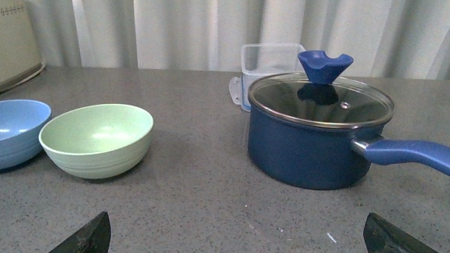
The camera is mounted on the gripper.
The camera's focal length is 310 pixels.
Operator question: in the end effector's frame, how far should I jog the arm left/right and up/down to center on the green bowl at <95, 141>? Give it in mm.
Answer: 166 left, 139 down
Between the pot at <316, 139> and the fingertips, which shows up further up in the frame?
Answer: the pot at <316, 139>
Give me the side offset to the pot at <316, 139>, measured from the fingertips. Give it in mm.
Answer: 109 right
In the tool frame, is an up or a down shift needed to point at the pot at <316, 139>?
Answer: down
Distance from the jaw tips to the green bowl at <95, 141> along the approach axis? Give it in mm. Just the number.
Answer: 312
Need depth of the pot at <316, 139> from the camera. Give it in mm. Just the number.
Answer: 328
